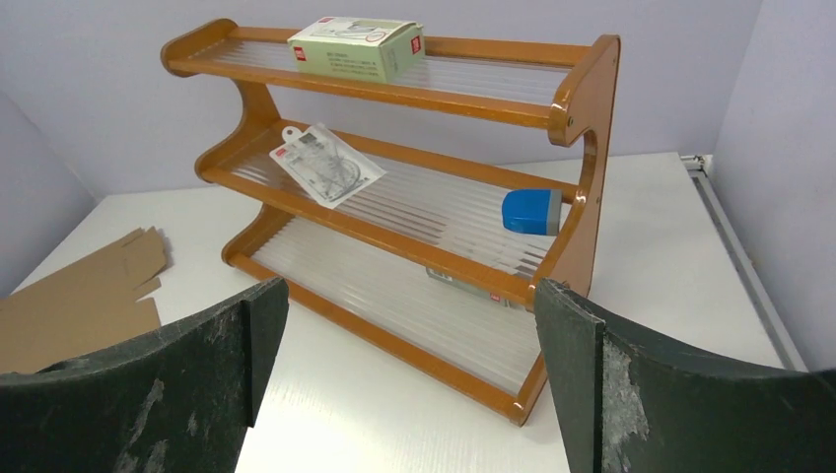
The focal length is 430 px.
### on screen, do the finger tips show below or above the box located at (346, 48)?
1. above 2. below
2

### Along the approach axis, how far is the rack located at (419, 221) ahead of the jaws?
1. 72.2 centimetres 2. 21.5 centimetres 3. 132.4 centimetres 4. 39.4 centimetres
2

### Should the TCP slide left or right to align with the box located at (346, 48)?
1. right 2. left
2

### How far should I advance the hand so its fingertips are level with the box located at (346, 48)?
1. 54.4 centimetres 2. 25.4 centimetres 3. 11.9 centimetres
2

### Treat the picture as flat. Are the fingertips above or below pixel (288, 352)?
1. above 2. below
1

